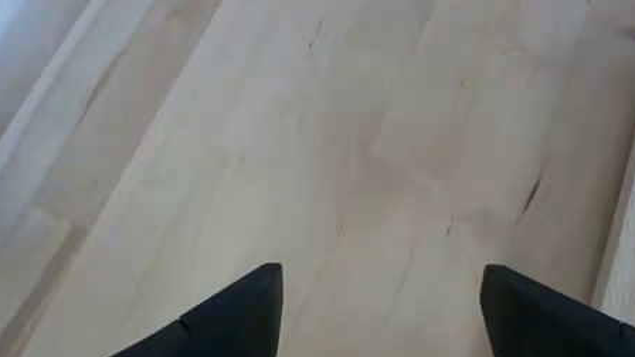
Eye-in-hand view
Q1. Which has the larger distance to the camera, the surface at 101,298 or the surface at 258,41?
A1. surface at 258,41

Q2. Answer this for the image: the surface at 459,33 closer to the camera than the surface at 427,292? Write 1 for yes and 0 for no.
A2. 0

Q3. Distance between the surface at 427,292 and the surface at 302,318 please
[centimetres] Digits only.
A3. 7.2

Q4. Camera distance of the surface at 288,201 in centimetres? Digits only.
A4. 28.2

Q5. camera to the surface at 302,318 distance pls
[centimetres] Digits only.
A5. 25.7

